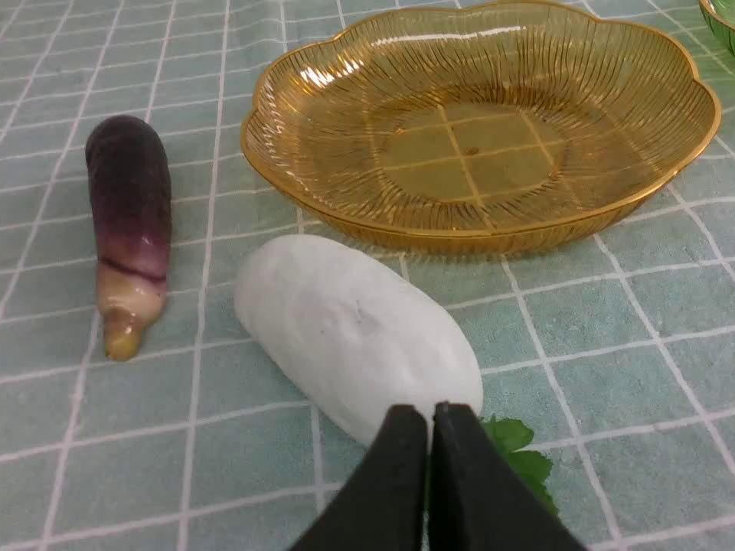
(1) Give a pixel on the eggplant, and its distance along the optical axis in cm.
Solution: 129,223, 32.9 centimetres
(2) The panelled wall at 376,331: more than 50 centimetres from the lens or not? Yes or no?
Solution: not in the image
